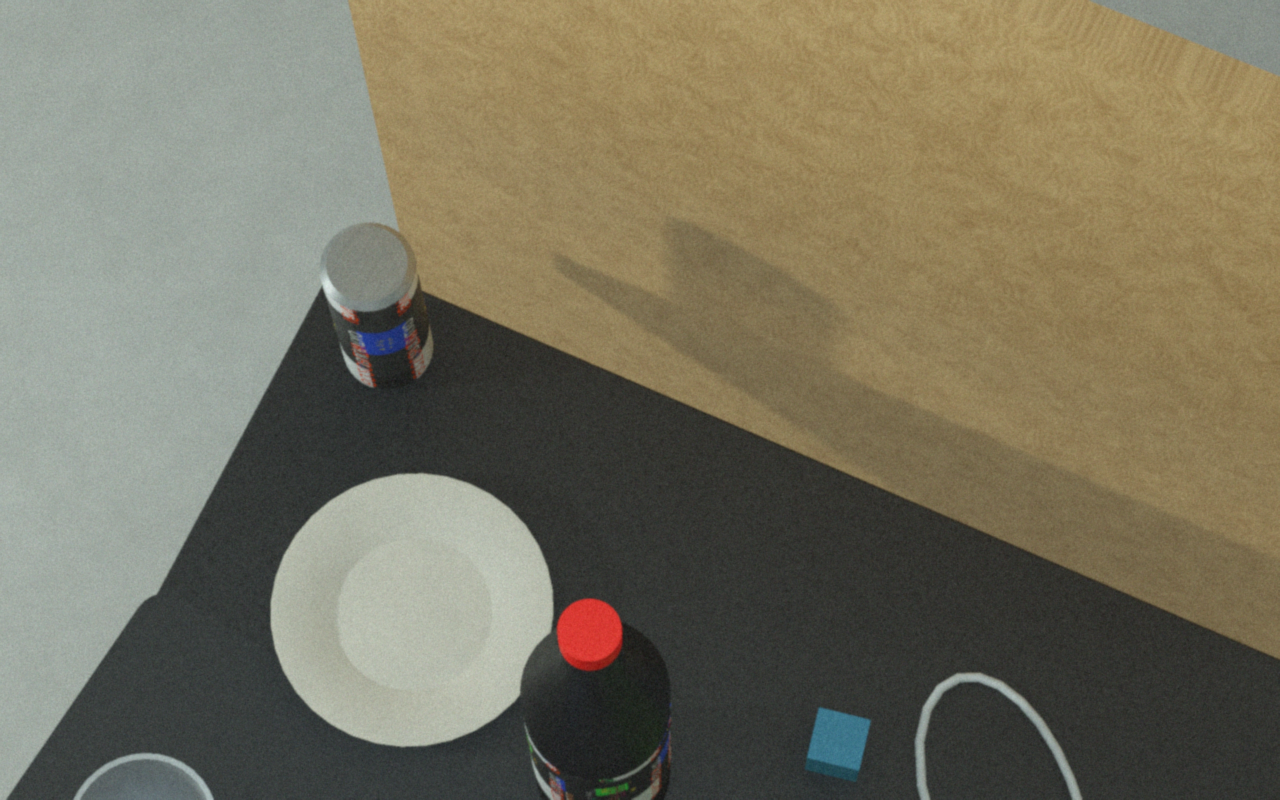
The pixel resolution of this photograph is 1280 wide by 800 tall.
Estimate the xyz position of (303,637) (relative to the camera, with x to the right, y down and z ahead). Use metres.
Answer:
(-0.191, 0.135, 1.653)

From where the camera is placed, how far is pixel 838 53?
4.574ft

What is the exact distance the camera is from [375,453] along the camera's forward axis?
170.3 cm

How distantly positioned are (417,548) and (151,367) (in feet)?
2.79

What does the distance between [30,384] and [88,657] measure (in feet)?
0.81

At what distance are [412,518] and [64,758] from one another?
0.782 feet

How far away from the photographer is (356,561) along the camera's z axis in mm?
1676

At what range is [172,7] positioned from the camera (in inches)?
101.85

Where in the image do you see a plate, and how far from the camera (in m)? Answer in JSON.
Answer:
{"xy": [410, 609], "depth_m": 1.666}

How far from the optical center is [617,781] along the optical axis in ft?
4.90

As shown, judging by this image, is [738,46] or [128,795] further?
[128,795]

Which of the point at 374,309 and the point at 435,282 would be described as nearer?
the point at 374,309

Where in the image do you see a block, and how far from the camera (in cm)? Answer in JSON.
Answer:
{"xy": [837, 744], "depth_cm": 161.2}

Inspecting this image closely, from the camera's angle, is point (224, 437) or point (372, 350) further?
point (224, 437)

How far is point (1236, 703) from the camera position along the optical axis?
5.406ft

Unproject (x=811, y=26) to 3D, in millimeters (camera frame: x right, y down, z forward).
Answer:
(81, -177, 1381)

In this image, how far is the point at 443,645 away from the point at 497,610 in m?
0.04

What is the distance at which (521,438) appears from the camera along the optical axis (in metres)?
1.71

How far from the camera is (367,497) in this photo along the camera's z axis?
1678 millimetres
